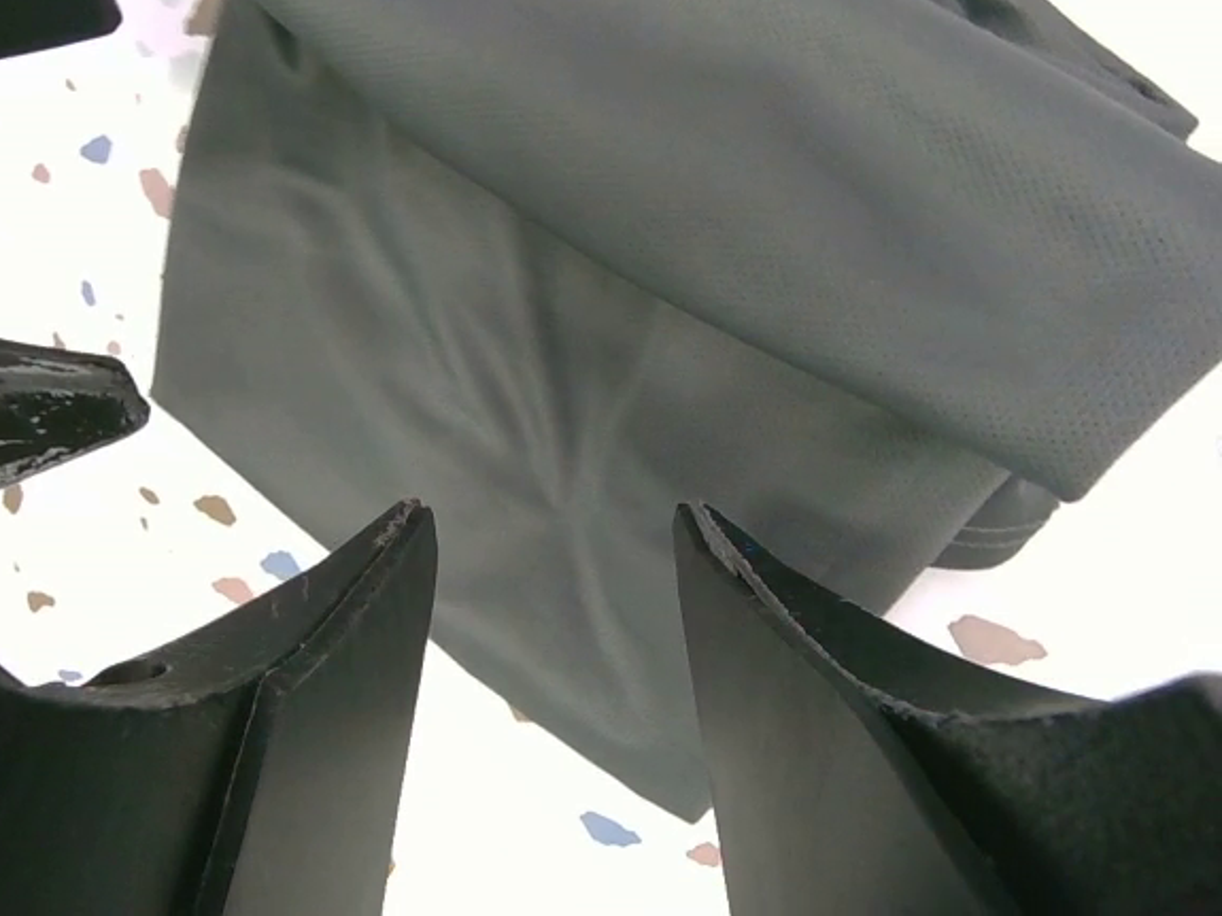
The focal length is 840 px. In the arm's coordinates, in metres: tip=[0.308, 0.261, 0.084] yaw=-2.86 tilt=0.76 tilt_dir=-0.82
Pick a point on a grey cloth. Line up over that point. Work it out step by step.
Grey cloth: at (596, 213)
Going straight down, the gripper lands at: (640, 452)
Offset right in the image ≈ 0.000 m
Offset up in the image ≈ 0.053 m
Image right, in the arm's axes = (cos(yaw), sin(yaw)) = (cos(-2.86), sin(-2.86)) = (-0.961, -0.278)
Image up, in the arm's axes = (-sin(yaw), cos(yaw)) = (0.278, -0.961)
Move = offset right × image right + offset up × image up = 0.000 × (-0.961, -0.278) + 0.053 × (0.278, -0.961) = (0.015, -0.051) m
New position = tip + move = (0.308, 0.261) + (0.015, -0.051) = (0.323, 0.210) m
Length of the move = √(0.015² + (-0.051)²) = 0.053 m
Already lined up (within 0.02 m)? 0.053 ≥ 0.02, so no
